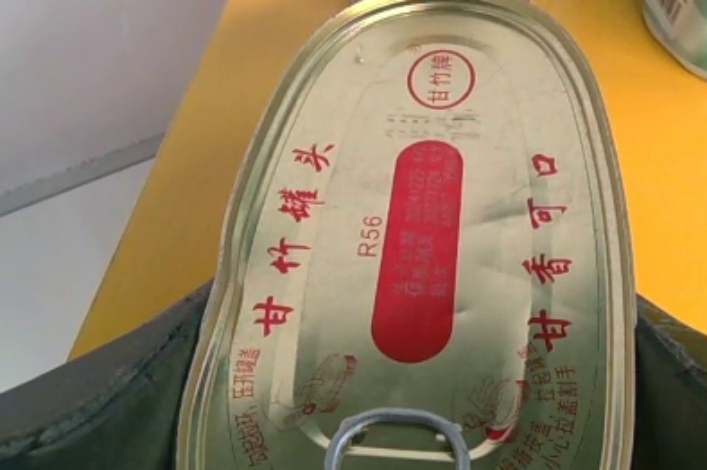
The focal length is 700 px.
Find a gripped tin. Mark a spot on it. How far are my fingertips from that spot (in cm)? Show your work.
Where the fingertips would meet: at (413, 289), depth ≈ 14.9 cm
Gripped tin: at (408, 415), depth ≈ 10.8 cm
Forward = object depth - fingertip depth = 10.8 - 14.9 = -4.1 cm
Right of the fingertips ≈ 0.0 cm
Down from the fingertips ≈ 1.4 cm
Straight-line distance = √(forward² + right² + down²) = √((-4.1)² + 0.0² + 1.4²) = 4.3 cm
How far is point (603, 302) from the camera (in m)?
0.119
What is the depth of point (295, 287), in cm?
12.3
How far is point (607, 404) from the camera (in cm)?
10.8
